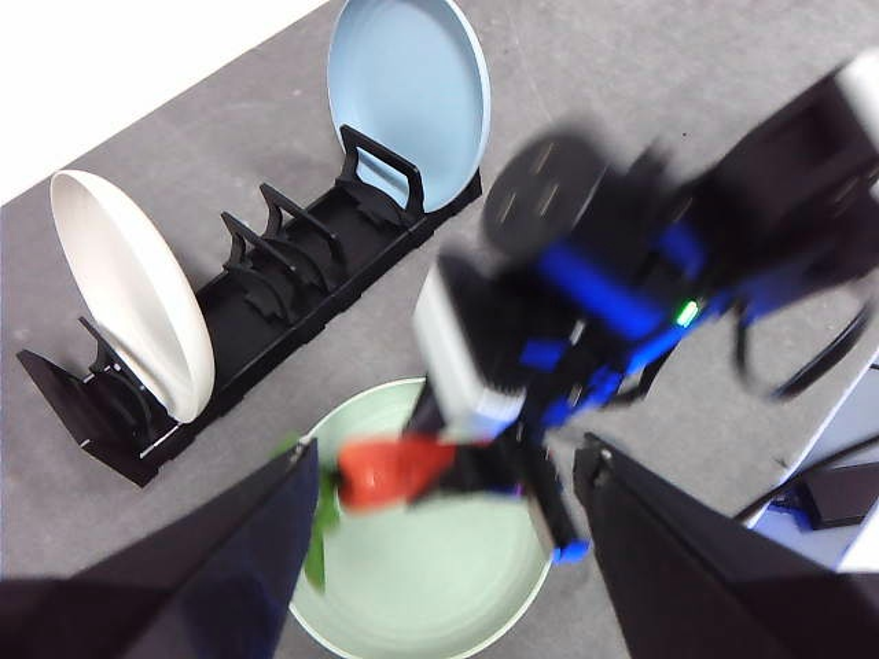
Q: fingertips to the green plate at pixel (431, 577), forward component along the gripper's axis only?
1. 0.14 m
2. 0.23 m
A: 2. 0.23 m
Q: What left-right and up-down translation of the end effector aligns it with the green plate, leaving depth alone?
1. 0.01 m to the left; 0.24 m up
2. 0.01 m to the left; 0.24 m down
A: 2. 0.01 m to the left; 0.24 m down
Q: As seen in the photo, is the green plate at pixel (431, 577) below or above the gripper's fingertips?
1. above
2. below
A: 2. below
